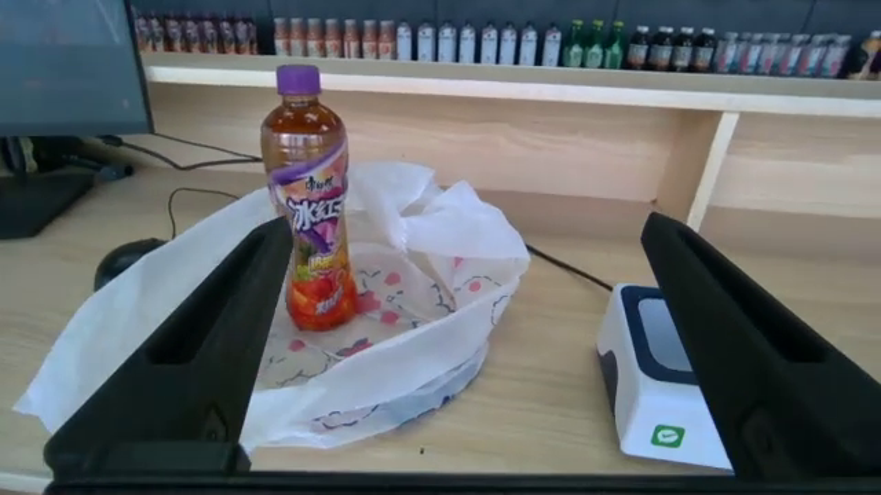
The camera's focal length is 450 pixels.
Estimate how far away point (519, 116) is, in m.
0.622
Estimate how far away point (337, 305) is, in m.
0.397
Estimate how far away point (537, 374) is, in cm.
37.3
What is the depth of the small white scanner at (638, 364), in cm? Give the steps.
Physical size ≈ 12.2 cm
Edge pixels: (611, 294), (677, 461)
Size in pixels = √((677 - 611)² + (461 - 294)²) = 180 px
Depth = focal length · physical size / size in pixels = 450 · 12.2 / 180 = 30.5 cm
